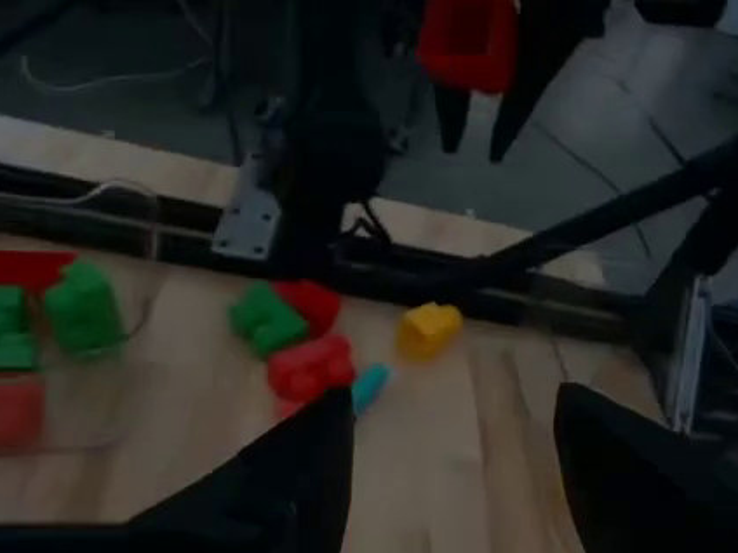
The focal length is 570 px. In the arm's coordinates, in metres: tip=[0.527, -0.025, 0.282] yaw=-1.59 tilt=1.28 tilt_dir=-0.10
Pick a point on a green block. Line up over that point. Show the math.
Green block: at (80, 303)
Where the gripper would land: below the image
Gap right in the image ≈ -0.190 m
Gap up in the image ≈ 0.228 m
Image right, in the arm's axes = (cos(yaw), sin(yaw)) = (cos(-1.59), sin(-1.59)) = (-0.019, -1.000)
Image up, in the arm's axes = (-sin(yaw), cos(yaw)) = (1.000, -0.019)
Move = gap right × image right + gap up × image up = -0.190 × (-0.019, -1.000) + 0.228 × (1.000, -0.019) = (0.232, 0.186) m
Target = tip + move = (0.527, -0.025) + (0.232, 0.186) = (0.759, 0.161) m
Length of the move = √(0.232² + 0.186²) = 0.297 m
Already lined up (within 0.02 m)? 0.297 ≥ 0.02, so no
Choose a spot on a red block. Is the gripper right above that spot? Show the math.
Red block: at (312, 366)
Where the gripper would land: below the image
Gap right in the image ≈ -0.032 m
Gap up in the image ≈ 0.245 m
Image right, in the arm's axes = (cos(yaw), sin(yaw)) = (cos(-1.59), sin(-1.59)) = (-0.019, -1.000)
Image up, in the arm's axes = (-sin(yaw), cos(yaw)) = (1.000, -0.019)
Move = gap right × image right + gap up × image up = -0.032 × (-0.019, -1.000) + 0.245 × (1.000, -0.019) = (0.246, 0.027) m
Target = tip + move = (0.527, -0.025) + (0.246, 0.027) = (0.773, 0.002) m
Length of the move = √(0.246² + 0.027²) = 0.247 m
Lined up (within 0.02 m)? 0.247 ≥ 0.02, so no
